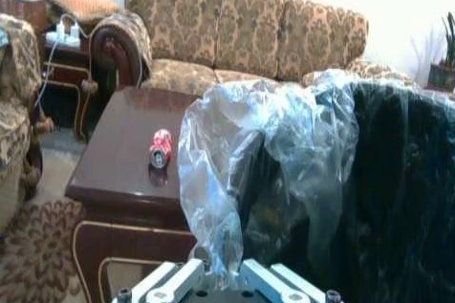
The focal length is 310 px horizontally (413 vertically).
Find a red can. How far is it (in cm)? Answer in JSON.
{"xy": [161, 151], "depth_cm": 97.7}
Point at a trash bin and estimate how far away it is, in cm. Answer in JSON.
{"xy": [360, 183], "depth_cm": 23.7}
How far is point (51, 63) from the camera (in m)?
2.012
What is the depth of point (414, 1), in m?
2.908
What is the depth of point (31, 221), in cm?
151.7
